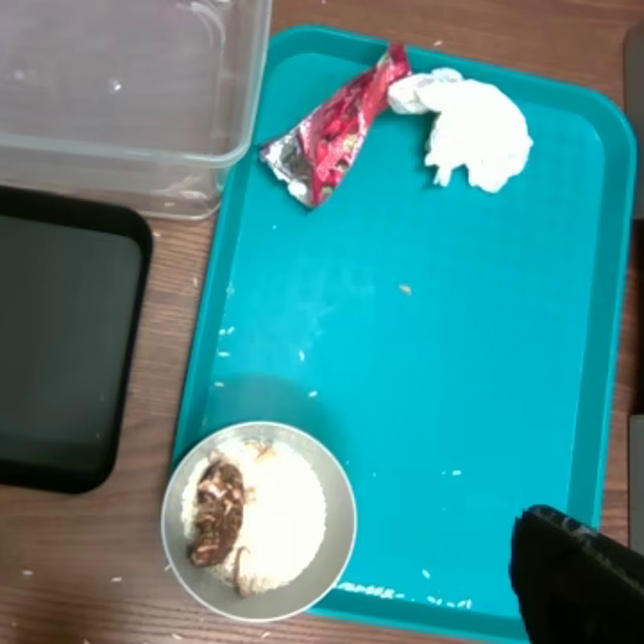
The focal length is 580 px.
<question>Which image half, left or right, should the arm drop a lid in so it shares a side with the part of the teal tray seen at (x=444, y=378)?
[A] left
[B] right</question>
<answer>[B] right</answer>
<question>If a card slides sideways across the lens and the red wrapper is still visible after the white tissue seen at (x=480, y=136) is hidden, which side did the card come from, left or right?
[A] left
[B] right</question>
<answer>[B] right</answer>
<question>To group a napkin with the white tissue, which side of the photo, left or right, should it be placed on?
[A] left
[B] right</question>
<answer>[B] right</answer>
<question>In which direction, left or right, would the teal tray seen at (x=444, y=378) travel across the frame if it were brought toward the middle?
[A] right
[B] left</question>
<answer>[B] left</answer>
